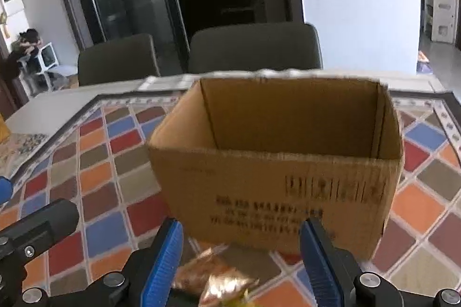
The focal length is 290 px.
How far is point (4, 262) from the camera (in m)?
0.08
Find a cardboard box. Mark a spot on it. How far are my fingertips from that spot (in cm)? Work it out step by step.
Where the fingertips would meet: pixel (243, 226), depth ≈ 12.9 cm
Cardboard box: pixel (248, 158), depth ≈ 23.0 cm
Forward = object depth - fingertip depth = 23.0 - 12.9 = 10.1 cm
Right of the fingertips ≈ 0.5 cm
Down from the fingertips ≈ -2.7 cm
Distance = sqrt(forward^2 + right^2 + down^2) = sqrt(10.1^2 + 0.5^2 + (-2.7)^2) = 10.5 cm
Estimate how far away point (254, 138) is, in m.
0.40
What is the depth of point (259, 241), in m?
0.31
